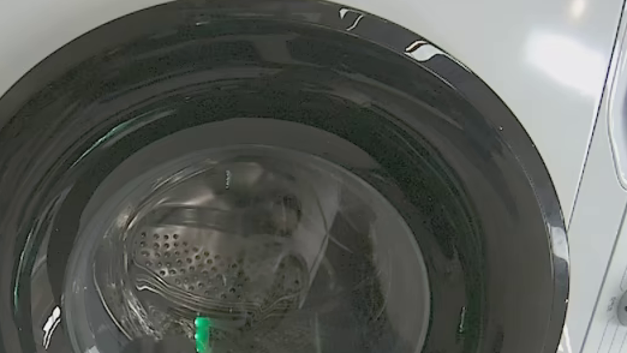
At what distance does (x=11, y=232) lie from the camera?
1.273ft

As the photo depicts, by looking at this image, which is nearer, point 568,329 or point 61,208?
point 61,208

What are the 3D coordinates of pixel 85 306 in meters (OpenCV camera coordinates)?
(-0.190, 0.110, 0.469)

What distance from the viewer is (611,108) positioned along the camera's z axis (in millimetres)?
445

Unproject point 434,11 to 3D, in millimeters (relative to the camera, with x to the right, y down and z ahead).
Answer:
(69, -96, 391)

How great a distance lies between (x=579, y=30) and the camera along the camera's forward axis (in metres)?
0.419

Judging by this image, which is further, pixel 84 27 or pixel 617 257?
pixel 617 257

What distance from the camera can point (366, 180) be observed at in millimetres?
434

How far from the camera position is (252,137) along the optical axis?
41.2 cm

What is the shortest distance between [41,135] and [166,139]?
8.3cm

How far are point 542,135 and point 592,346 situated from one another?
201mm

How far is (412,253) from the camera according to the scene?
47.0 cm

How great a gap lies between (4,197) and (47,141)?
5.5 centimetres

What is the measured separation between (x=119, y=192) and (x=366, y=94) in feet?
0.606

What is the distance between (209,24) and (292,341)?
0.965 ft

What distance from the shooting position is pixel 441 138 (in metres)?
0.407

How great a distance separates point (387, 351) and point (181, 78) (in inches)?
11.34

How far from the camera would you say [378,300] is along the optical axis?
0.501 m

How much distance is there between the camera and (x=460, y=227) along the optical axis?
444mm

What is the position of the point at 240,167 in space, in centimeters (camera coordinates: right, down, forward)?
(-5.3, -0.6, 44.1)
